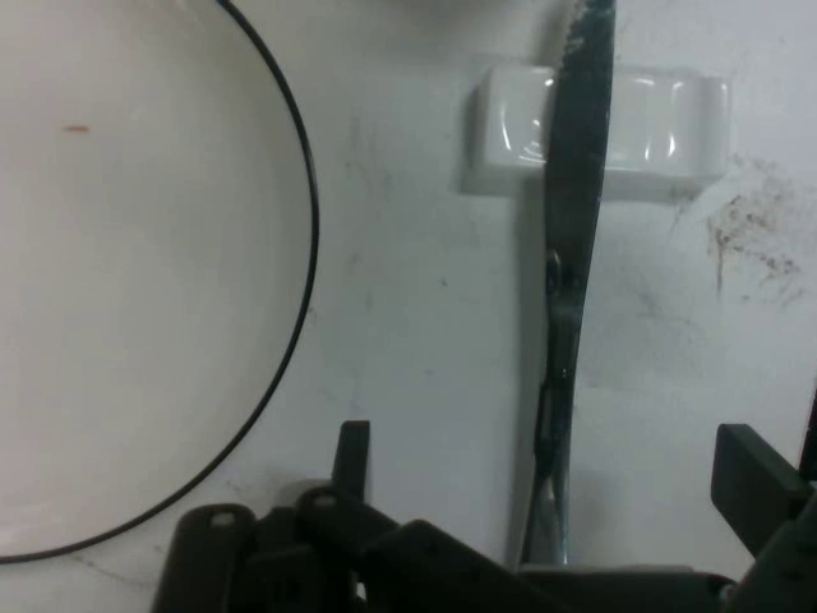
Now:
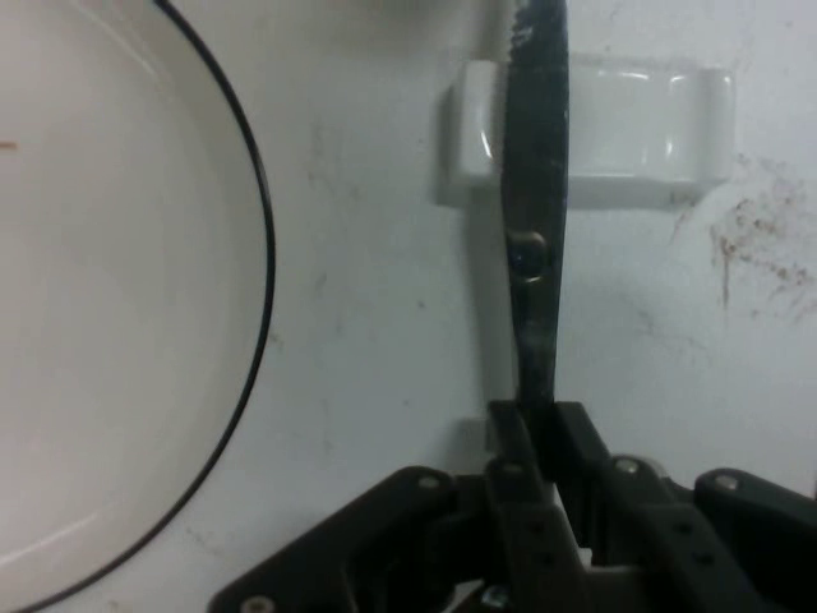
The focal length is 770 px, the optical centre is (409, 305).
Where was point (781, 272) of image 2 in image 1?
[771, 262]
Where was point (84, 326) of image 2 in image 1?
[143, 293]
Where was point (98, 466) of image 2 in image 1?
[152, 420]
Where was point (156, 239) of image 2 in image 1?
[209, 217]
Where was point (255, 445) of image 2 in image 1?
[293, 405]
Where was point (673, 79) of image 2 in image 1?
[676, 86]
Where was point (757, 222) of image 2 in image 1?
[749, 216]
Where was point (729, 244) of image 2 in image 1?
[724, 235]
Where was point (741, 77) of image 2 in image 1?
[737, 85]
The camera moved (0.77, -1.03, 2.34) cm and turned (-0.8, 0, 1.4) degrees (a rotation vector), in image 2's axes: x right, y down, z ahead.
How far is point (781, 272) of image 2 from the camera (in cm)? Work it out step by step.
Match in image 1: (771, 262)
Lens distortion: small
Without the rotation = (771, 262) rotated by (0.8, 0, -1.4) degrees = (770, 242)
Parallax in y = 242 - 272 = -30 px
Pixels from centre = 242 - 305 = -63 px
Depth = (focal length × move down - pixels from centre × move ahead) / parallax = (770 × (-1.03) - (-63) × 2.34) / (-30) = (-793.1 - (-147.42)) / (-30) = -645.68 / (-30) = 21.5 cm
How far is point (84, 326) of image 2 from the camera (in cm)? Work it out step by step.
Match in image 1: (143, 293)
Lens distortion: small
Without the rotation = (143, 293) rotated by (0.8, 0, -1.4) degrees = (143, 289)
Parallax in x = 143 - 84 = 59 px
Pixels from centre = 143 - 409 = -266 px
Depth = (focal length × move right - pixels from centre × move ahead) / parallax = (770 × 0.77 - (-266) × 2.34) / 59 = (592.9 - (-622.44)) / 59 = 1215.34 / 59 = 20.6 cm
